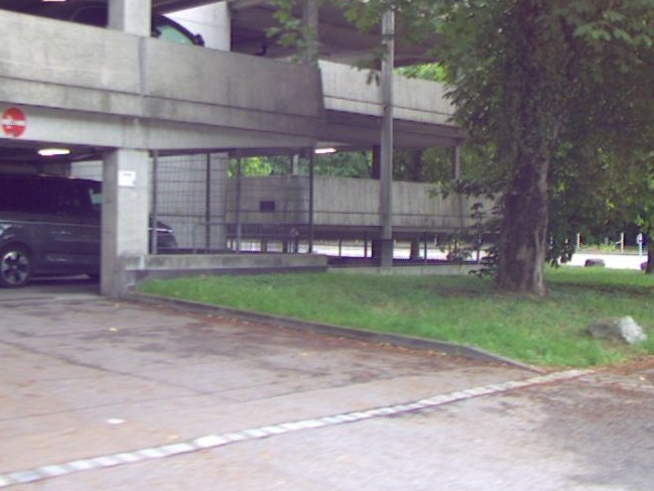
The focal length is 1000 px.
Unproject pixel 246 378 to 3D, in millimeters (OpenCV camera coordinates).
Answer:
(-690, 1065, 8361)

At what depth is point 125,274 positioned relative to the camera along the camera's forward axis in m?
14.4

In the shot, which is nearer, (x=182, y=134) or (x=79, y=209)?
(x=182, y=134)

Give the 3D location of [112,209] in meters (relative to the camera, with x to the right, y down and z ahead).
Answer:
(-3.19, -0.51, 14.57)

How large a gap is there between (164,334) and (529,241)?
665 cm

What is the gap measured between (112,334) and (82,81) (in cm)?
454

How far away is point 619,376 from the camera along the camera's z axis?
32.6ft

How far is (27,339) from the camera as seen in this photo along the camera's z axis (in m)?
9.78

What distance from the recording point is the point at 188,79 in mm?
15222

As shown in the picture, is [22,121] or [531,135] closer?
[22,121]

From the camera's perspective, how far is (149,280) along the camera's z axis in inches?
568

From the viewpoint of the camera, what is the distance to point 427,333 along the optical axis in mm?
11135

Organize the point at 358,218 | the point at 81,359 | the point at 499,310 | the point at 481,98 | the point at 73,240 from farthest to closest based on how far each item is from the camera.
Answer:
the point at 358,218 → the point at 481,98 → the point at 73,240 → the point at 499,310 → the point at 81,359

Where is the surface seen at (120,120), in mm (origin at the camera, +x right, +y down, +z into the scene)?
(-3041, -1772, 14414)

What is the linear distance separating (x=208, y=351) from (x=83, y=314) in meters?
3.08

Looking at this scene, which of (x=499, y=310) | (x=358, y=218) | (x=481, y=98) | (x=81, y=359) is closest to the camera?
(x=81, y=359)

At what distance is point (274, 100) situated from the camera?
54.6 feet

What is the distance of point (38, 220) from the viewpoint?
53.9 ft

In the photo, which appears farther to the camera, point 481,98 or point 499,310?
point 481,98

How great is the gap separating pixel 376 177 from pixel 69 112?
14200mm

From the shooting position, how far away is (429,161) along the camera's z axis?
4010 centimetres

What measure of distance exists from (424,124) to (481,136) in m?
8.82

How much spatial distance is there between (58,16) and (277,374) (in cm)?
853
